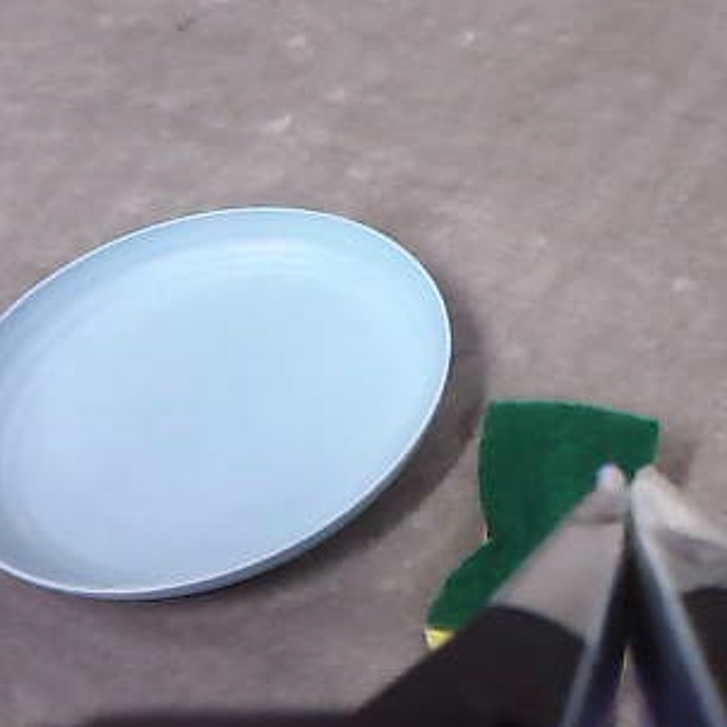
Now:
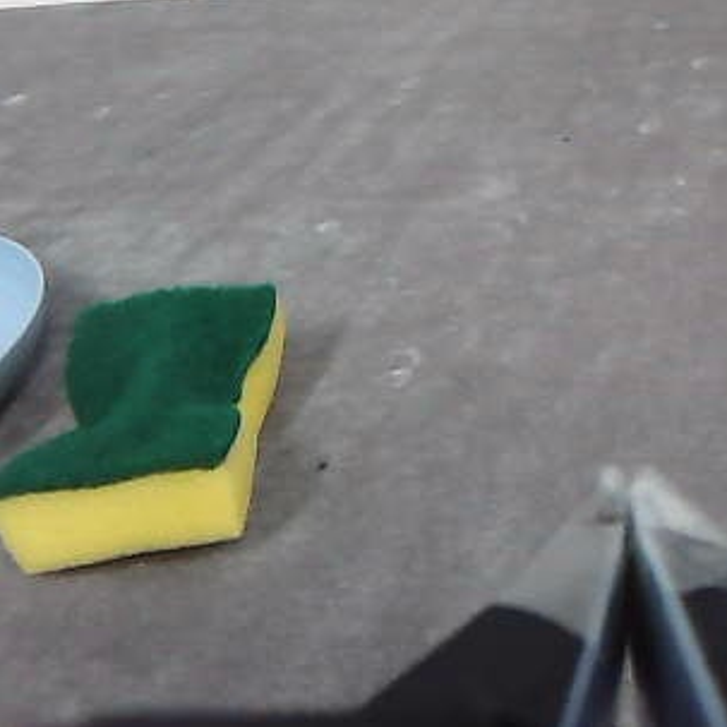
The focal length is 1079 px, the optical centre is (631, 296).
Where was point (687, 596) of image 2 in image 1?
on the gripper
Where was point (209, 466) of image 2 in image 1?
hidden
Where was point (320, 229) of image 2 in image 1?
[677, 286]
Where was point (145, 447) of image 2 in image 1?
hidden
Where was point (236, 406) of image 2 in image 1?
hidden
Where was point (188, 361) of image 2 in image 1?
hidden
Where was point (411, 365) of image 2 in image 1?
out of view
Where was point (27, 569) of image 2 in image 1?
hidden
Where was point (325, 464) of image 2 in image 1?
hidden
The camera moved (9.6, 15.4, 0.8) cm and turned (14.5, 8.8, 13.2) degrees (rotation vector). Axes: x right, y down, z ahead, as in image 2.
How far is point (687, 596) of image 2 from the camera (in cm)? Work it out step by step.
Match in image 1: it moves with the camera, so can't triangulate
Depth ≈ 9.8 cm
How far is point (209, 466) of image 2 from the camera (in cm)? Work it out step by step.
Match in image 1: hidden, so can't triangulate
Depth ≈ 29.7 cm
